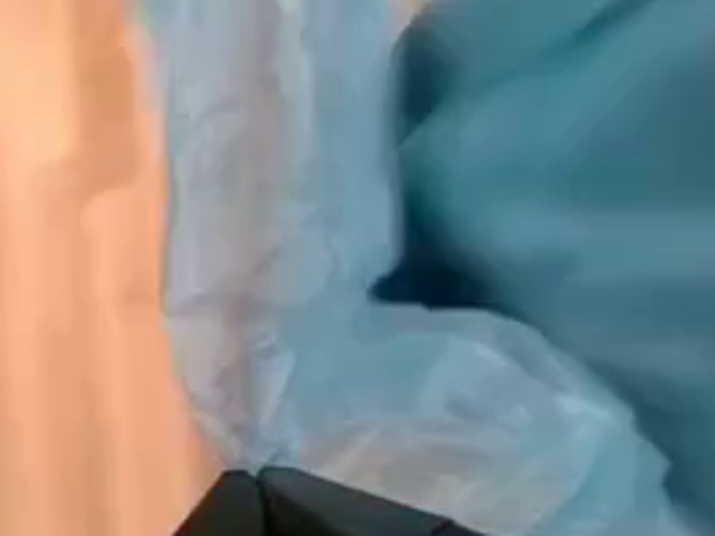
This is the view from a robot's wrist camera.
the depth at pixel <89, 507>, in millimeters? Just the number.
457

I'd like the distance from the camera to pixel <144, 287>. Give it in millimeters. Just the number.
497

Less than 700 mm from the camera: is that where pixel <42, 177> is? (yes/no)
yes

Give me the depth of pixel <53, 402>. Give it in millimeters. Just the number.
487

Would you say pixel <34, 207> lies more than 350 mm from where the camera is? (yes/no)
yes

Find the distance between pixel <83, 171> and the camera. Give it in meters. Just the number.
0.540

